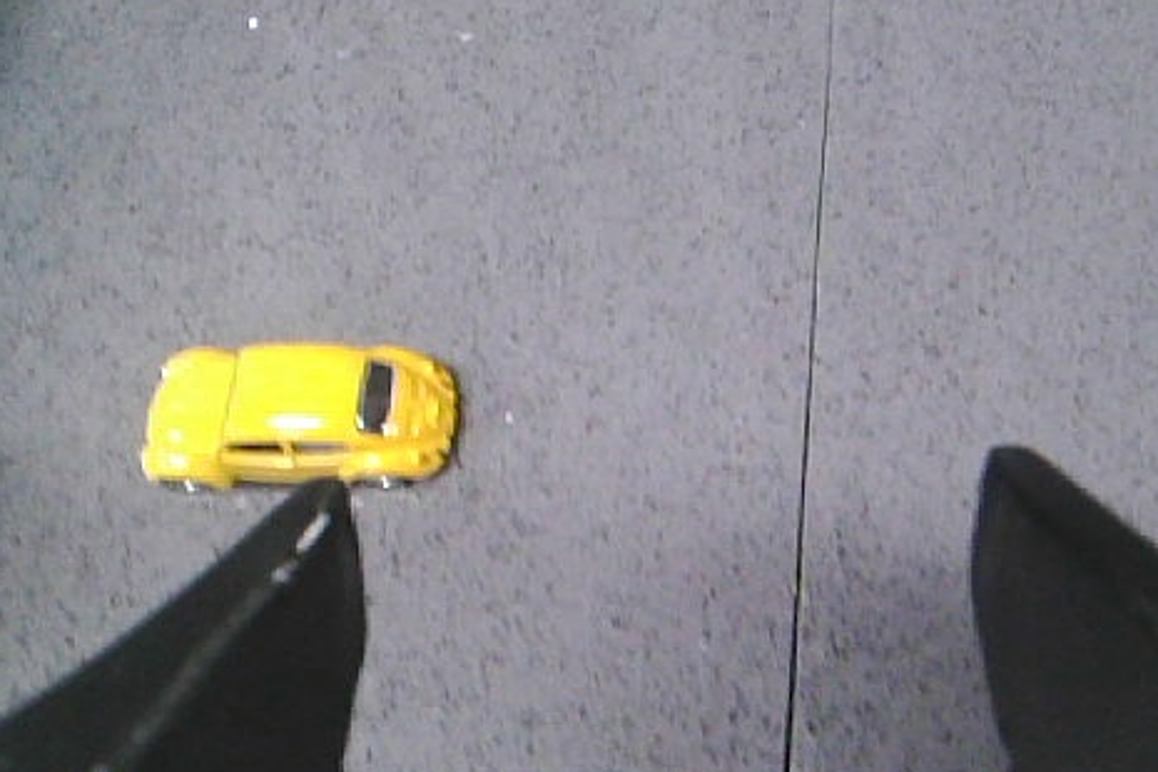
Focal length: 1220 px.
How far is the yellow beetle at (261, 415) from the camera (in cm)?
40.8
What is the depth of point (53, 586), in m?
0.416
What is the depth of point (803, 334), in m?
0.441
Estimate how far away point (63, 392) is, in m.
0.453
